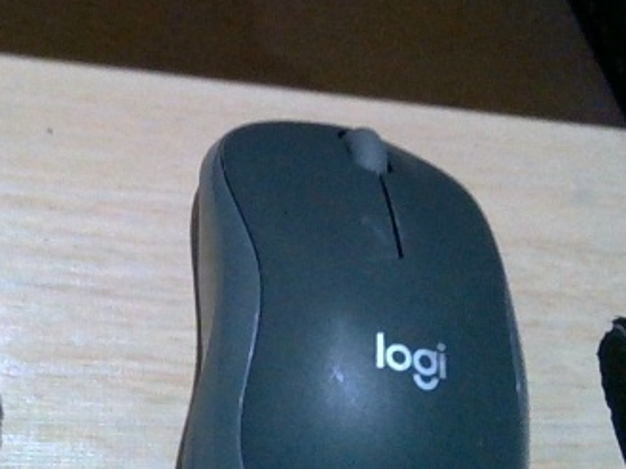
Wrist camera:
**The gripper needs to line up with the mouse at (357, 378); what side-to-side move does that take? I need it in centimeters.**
Right: 1.2 centimeters

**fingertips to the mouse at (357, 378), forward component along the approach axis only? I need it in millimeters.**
5 millimeters

